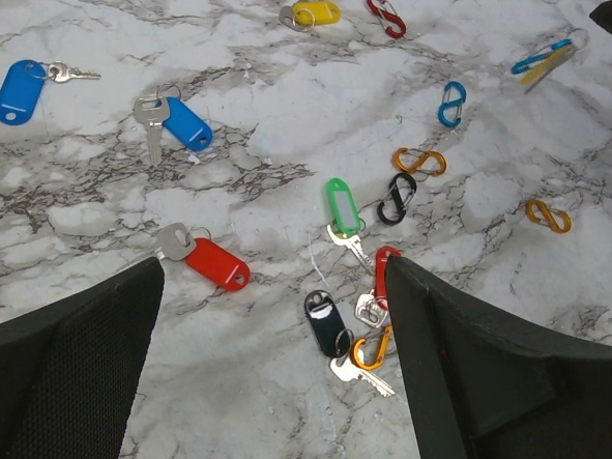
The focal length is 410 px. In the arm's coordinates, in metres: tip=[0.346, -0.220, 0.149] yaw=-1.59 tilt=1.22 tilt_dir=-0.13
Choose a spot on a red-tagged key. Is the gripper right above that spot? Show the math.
Red-tagged key: pixel (212, 261)
Spot straight below the gripper: (221, 305)
Error right in the picture ≈ -0.009 m
Error up in the picture ≈ 0.028 m
Picture right, in the arm's axes = (cos(yaw), sin(yaw)) = (cos(-1.59), sin(-1.59)) = (-0.019, -1.000)
Picture up, in the arm's axes = (-sin(yaw), cos(yaw)) = (1.000, -0.019)
Move = error right × picture right + error up × picture up = -0.009 × (-0.019, -1.000) + 0.028 × (1.000, -0.019) = (0.028, 0.008) m
Target = tip + move = (0.346, -0.220) + (0.028, 0.008) = (0.374, -0.212) m
Length of the move = √(0.028² + 0.008²) = 0.029 m
Lined up (within 0.02 m)? 0.029 ≥ 0.02, so no
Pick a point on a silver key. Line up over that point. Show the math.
Silver key: pixel (150, 109)
Spot straight below the gripper: (221, 305)
Error right in the picture ≈ -0.060 m
Error up in the picture ≈ 0.136 m
Picture right, in the arm's axes = (cos(yaw), sin(yaw)) = (cos(-1.59), sin(-1.59)) = (-0.019, -1.000)
Picture up, in the arm's axes = (-sin(yaw), cos(yaw)) = (1.000, -0.019)
Move = error right × picture right + error up × picture up = -0.060 × (-0.019, -1.000) + 0.136 × (1.000, -0.019) = (0.137, 0.057) m
Target = tip + move = (0.346, -0.220) + (0.137, 0.057) = (0.483, -0.163) m
Length of the move = √(0.137² + 0.057²) = 0.148 m
Lined up to begin with (within 0.02 m)? 0.148 ≥ 0.02, so no
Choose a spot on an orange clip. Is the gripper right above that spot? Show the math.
Orange clip: pixel (549, 212)
Spot straight below the gripper: (221, 305)
Error right in the picture ≈ 0.301 m
Error up in the picture ≈ 0.093 m
Picture right, in the arm's axes = (cos(yaw), sin(yaw)) = (cos(-1.59), sin(-1.59)) = (-0.019, -1.000)
Picture up, in the arm's axes = (-sin(yaw), cos(yaw)) = (1.000, -0.019)
Move = error right × picture right + error up × picture up = 0.301 × (-0.019, -1.000) + 0.093 × (1.000, -0.019) = (0.087, -0.303) m
Target = tip + move = (0.346, -0.220) + (0.087, -0.303) = (0.433, -0.523) m
Length of the move = √(0.087² + (-0.303)²) = 0.315 m
Lined up (within 0.02 m)? 0.315 ≥ 0.02, so no
